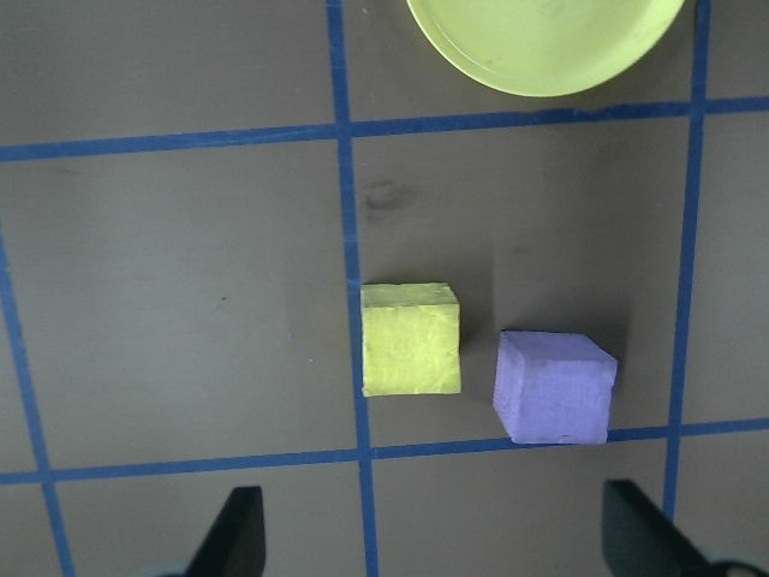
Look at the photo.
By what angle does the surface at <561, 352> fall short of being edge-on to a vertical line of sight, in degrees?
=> Approximately 0 degrees.
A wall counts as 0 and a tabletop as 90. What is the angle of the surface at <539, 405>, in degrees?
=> Approximately 89 degrees.
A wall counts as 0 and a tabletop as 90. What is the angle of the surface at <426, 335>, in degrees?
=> Approximately 89 degrees.
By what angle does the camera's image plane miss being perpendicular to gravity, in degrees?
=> Approximately 14 degrees.
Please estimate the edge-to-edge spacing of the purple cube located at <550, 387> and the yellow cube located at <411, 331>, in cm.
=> Approximately 4cm.
